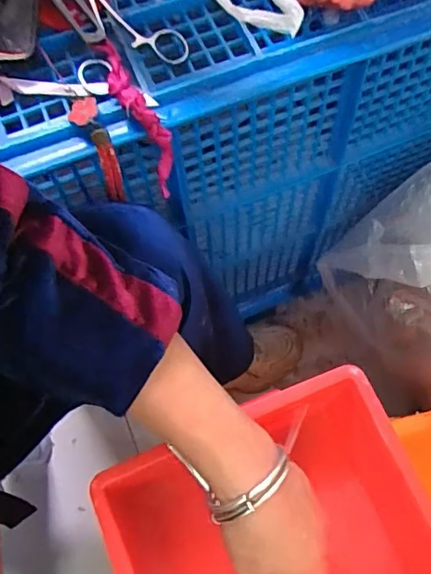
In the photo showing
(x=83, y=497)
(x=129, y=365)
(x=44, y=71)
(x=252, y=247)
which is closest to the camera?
(x=129, y=365)

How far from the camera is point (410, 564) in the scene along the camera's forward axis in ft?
1.512

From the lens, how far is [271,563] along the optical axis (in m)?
0.338

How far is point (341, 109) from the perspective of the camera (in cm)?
50.6

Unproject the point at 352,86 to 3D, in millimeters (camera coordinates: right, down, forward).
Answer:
(125, -175, 481)

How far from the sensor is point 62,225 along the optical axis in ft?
1.132

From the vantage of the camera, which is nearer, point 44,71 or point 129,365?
point 129,365

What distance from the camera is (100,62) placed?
17.18 inches

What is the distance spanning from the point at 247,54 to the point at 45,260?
237 mm

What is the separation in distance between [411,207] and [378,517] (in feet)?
1.049

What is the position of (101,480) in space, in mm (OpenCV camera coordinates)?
(-87, 154, 401)

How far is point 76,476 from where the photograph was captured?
807 mm

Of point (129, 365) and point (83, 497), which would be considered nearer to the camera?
point (129, 365)

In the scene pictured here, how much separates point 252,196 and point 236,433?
0.311 m

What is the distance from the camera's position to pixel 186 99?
429 millimetres

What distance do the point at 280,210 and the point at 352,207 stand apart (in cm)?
12.6

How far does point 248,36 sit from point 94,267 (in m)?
0.240

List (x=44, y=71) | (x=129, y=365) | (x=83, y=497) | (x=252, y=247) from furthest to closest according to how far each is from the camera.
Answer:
(x=83, y=497)
(x=252, y=247)
(x=44, y=71)
(x=129, y=365)

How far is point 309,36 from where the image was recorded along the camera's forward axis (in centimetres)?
43.9

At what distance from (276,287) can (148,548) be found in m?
0.487

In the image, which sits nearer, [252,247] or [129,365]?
[129,365]

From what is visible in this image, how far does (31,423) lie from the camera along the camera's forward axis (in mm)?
442

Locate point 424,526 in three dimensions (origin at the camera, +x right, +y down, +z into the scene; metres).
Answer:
(0.199, 0.228, 0.461)
